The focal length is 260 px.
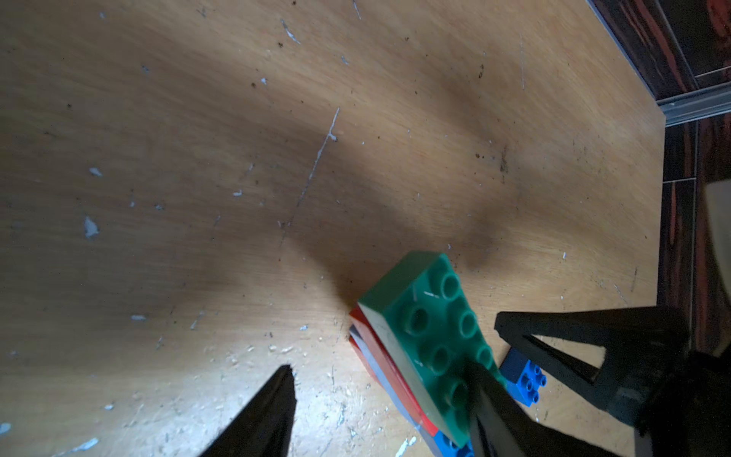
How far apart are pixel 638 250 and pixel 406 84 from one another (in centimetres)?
50.5

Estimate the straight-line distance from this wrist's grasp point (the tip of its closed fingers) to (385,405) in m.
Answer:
0.095

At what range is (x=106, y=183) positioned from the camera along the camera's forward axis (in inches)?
4.00

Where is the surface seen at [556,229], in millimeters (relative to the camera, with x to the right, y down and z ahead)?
(202, -2, 283)

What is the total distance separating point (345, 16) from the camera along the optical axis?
0.500 ft

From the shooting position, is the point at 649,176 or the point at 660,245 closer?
the point at 649,176

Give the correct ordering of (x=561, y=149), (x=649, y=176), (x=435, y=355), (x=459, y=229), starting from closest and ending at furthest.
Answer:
(x=435, y=355) → (x=459, y=229) → (x=561, y=149) → (x=649, y=176)

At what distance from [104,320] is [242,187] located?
0.073m

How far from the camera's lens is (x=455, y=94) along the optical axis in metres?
0.201

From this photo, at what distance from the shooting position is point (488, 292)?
0.731ft

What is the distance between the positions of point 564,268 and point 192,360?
35.0 cm

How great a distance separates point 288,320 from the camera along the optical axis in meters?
0.137

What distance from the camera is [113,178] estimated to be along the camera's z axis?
103mm

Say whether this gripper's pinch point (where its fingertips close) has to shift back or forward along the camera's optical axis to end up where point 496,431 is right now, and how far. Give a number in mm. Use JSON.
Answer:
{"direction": "back", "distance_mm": 23}

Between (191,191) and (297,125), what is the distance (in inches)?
2.36

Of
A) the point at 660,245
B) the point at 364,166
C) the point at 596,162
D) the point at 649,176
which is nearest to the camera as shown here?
the point at 364,166

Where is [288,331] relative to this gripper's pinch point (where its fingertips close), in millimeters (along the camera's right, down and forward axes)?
(-46, 0, 42)

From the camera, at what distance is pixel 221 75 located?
12.1 cm

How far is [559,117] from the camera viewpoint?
0.288 metres

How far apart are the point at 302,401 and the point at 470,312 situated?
0.109 metres

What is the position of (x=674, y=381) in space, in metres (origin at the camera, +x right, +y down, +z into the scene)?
(0.128, 0.060, 0.108)

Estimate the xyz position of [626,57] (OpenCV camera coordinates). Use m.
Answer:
(0.403, -0.260, 0.408)

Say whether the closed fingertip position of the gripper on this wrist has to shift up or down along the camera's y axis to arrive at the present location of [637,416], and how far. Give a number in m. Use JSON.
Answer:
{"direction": "down", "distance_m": 0.032}

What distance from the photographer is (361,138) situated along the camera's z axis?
6.24 inches

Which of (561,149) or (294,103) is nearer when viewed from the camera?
(294,103)

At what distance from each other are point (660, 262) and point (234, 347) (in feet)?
2.378

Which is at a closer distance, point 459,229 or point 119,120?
point 119,120
